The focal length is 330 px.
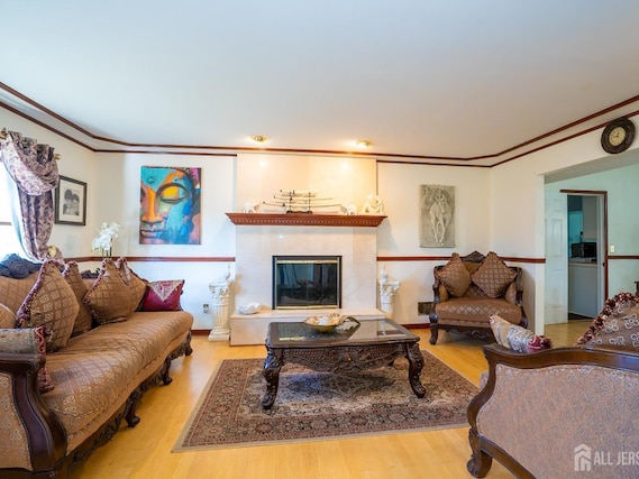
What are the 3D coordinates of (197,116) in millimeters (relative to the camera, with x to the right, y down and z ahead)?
(-1170, -1190, 3196)

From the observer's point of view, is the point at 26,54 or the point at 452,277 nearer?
the point at 26,54

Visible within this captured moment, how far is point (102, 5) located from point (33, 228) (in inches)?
86.3

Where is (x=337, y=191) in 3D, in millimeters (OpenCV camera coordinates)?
(253, -655, 4407)

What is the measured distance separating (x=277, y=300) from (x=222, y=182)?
5.59ft

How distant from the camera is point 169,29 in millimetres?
1892

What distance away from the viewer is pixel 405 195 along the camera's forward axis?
4.59m

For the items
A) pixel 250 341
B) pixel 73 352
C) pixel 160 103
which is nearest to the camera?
pixel 73 352

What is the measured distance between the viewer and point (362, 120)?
3.20 meters

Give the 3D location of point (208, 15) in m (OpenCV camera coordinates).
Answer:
(-0.59, -1.19, 1.76)

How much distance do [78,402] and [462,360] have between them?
3.15m

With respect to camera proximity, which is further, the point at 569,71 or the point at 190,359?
the point at 190,359

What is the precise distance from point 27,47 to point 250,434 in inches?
110

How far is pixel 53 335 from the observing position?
6.72 ft

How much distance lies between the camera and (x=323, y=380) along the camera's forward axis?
112 inches

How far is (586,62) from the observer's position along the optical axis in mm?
2080

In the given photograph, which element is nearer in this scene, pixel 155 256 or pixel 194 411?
pixel 194 411

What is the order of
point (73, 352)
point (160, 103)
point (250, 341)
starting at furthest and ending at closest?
point (250, 341), point (160, 103), point (73, 352)

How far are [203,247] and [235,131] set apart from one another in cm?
157

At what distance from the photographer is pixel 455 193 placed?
4.68m

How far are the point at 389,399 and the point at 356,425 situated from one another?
1.43 feet

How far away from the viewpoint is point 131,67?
7.65 feet

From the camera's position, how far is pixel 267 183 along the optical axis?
14.1 feet
